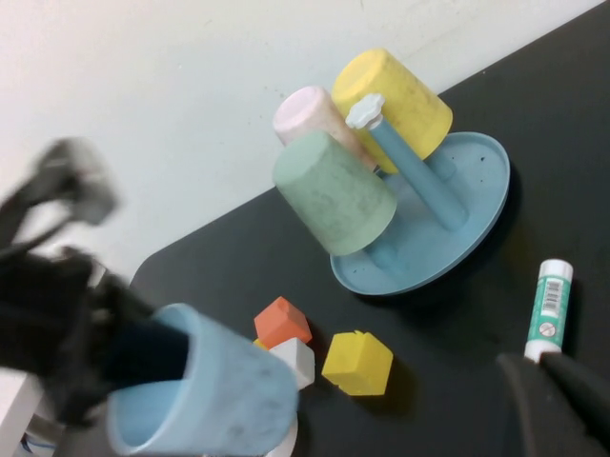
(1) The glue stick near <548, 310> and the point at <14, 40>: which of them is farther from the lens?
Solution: The farther one is the point at <14, 40>.
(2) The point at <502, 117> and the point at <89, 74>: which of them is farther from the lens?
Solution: The farther one is the point at <89, 74>.
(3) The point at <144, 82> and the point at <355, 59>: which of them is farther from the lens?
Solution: The farther one is the point at <144, 82>.
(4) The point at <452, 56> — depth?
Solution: It's 56.3 cm away.
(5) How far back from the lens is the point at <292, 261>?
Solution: Roughly 57.4 cm.
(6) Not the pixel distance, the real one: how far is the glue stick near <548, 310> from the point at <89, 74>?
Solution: The distance is about 54.1 cm.
